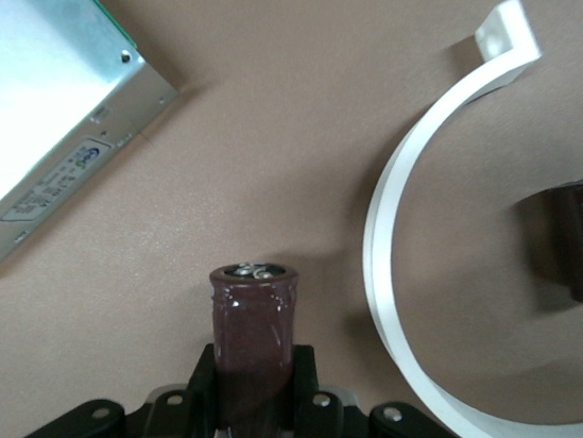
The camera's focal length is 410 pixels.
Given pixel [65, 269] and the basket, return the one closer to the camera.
I can't see the basket here.

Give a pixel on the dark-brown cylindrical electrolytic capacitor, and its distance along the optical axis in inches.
[251, 341], 5.1 inches

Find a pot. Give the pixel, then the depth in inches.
I don't see the pot anywhere in the frame.

